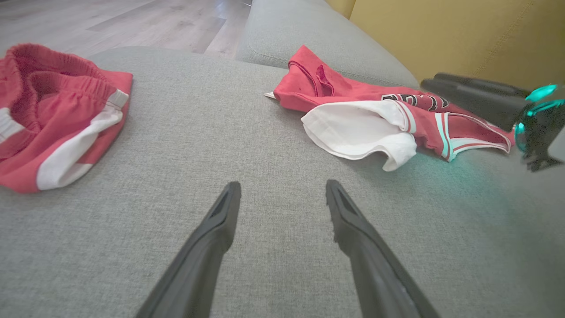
> For this image, determine the depth of point (x=378, y=118).
1: 13 cm
2: 22 cm
2
> For this image, determine the depth of the yellow backrest seen at (x=441, y=35).
1: 64 cm
2: 134 cm
1
> For this image, determine the depth of point (x=316, y=142).
1: 35 cm
2: 23 cm
2
> For this image, determine the depth of point (x=67, y=92).
1: 34 cm
2: 71 cm
3: 17 cm
4: 148 cm
3
> For this image, determine the depth of point (x=481, y=62).
1: 30 cm
2: 53 cm
3: 16 cm
4: 9 cm
2
